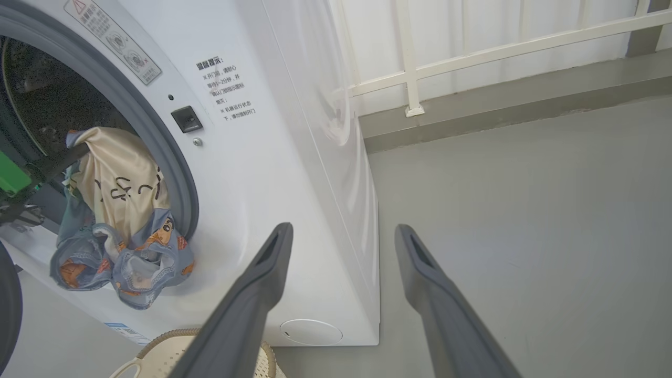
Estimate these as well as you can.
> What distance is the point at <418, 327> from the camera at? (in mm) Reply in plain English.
415mm.
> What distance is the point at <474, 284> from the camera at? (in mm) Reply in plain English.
436mm.
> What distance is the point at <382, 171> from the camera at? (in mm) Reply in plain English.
757mm.
